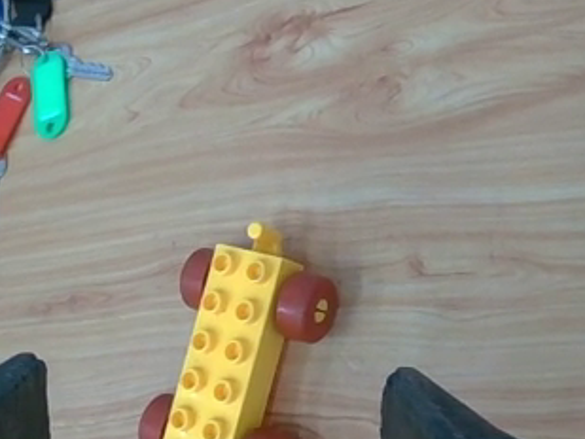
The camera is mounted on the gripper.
How far from the camera would you say the yellow toy car at (220, 330) is? Answer: Approx. 31.7 cm.
the point at (496, 254) or the point at (129, 341) nearer to camera Answer: The point at (496, 254).
Of the point at (17, 6) and the point at (248, 159), which one is farther from the camera? Answer: The point at (17, 6).
How far away does the point at (290, 402) sit from the point where this was shot? Answer: Approx. 32.7 cm.
